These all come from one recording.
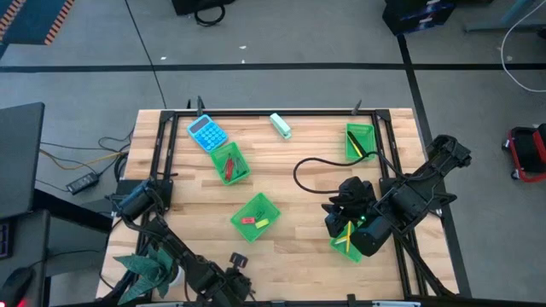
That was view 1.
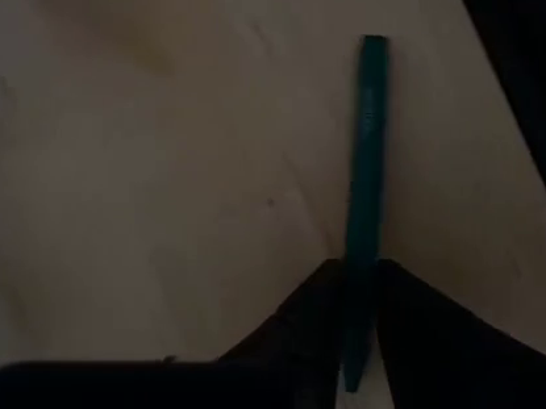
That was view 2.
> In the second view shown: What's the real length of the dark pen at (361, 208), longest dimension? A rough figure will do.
Around 8 centimeters long.
